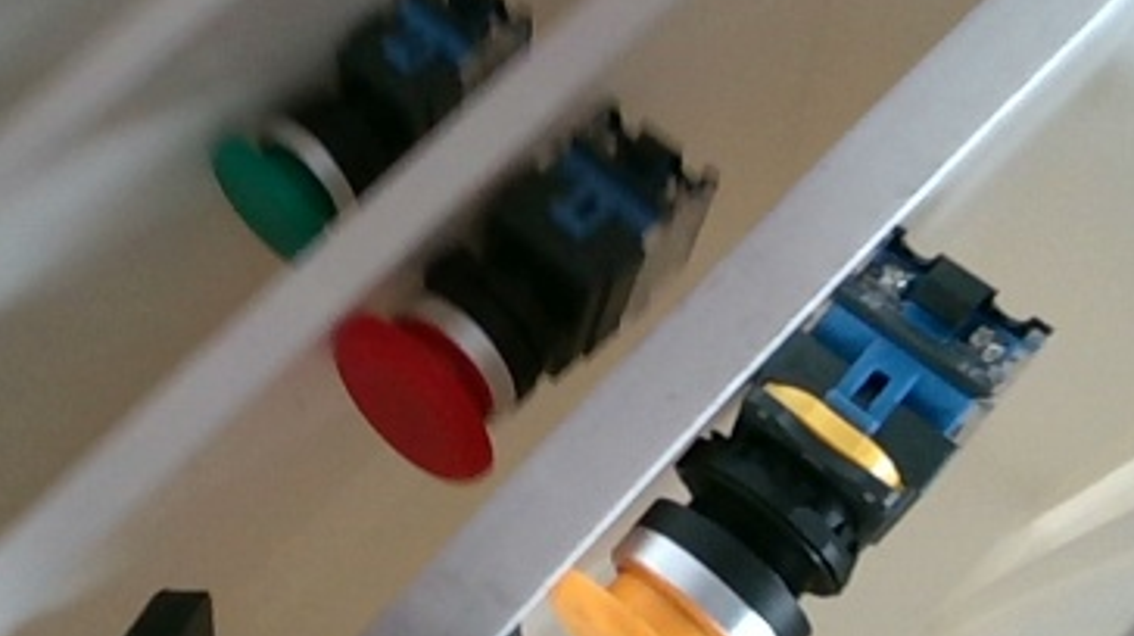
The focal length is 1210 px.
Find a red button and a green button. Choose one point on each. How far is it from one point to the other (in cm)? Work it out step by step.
Red button: pixel (409, 388), depth ~ 22.1 cm
Green button: pixel (272, 188), depth ~ 27.6 cm
Difference across the image ~ 4.8 cm
Depth difference = 27.6 - 22.1 = 5.5 cm
Total distance = sqrt(difference across the image**2 + depth difference**2) = sqrt(4.8**2 + 5.5**2) = 7.3 cm
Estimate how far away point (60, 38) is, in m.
0.308
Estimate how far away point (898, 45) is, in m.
0.299
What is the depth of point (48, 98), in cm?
23.9
